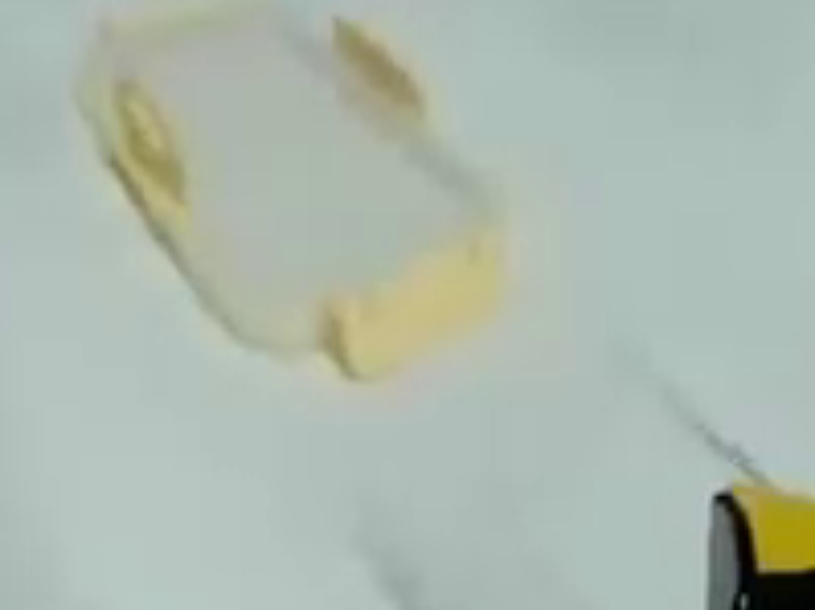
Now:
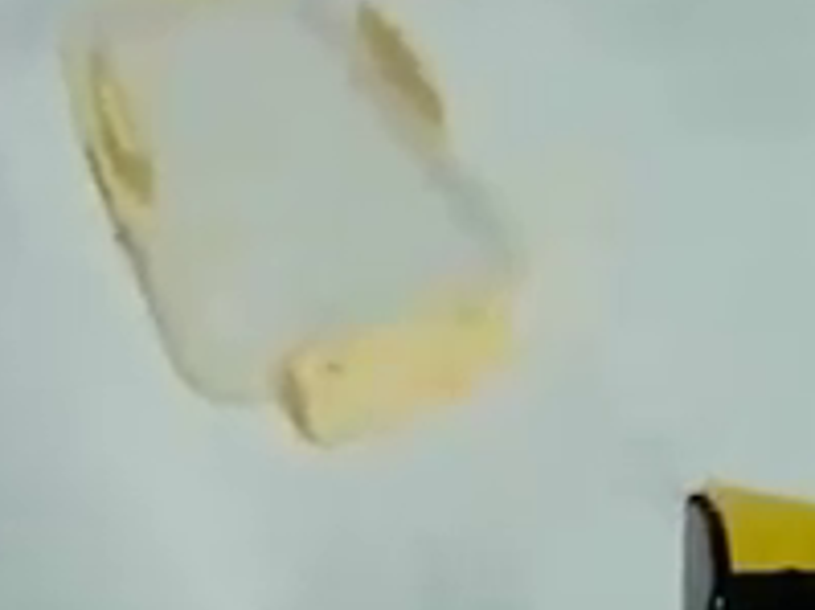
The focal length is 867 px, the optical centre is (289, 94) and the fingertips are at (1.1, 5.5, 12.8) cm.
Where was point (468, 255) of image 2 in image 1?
[454, 217]
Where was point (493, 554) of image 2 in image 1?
[524, 458]
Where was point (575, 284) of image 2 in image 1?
[555, 236]
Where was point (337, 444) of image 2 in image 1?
[376, 378]
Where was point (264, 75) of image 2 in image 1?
[256, 86]
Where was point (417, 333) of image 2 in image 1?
[429, 284]
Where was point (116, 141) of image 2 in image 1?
[145, 148]
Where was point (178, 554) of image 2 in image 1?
[252, 483]
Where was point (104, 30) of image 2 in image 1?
[126, 62]
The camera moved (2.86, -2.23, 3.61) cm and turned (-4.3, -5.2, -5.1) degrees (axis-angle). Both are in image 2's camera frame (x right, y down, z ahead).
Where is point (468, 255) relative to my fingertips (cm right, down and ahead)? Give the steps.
Match in image 1: (454, 217)
Lens distortion: small
Corrected for the turn = (454, 217) rotated by (4.3, 5.2, 5.1) degrees = (526, 171)
Disparity in y = 171 − 255 = -84 px
Pixels from centre = 171 − 94 = 77 px
Depth = (focal length × move down − pixels from centre × move ahead) / disparity = (867 × (-2.23) − 77 × 3.61) / (-84) = (-1933.41 − 277.97) / (-84) = -2211.38 / (-84) = 26.3 cm
Right of the camera ≈ 5.6 cm
Down from the camera ≈ 5.0 cm
Offset = (right, down, depth) − fingertips = (5.6, 5.0, 26.3) − (1.1, 5.5, 12.8) = (4.5, -0.5, 13.5) cm
Between the fingers? no
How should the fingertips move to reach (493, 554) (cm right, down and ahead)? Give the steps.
Match in image 1: (524, 458)
Lens distortion: too large to triangulate
Estimated depth ≈ 18.5 cm
Right of the camera ≈ 5.0 cm
Down from the camera ≈ 11.2 cm
Offset = (right, down, depth) − fingertips = (5.0, 11.2, 18.5) − (1.1, 5.5, 12.8) = (3.9, 5.7, 5.7) cm
Between the fingers? no
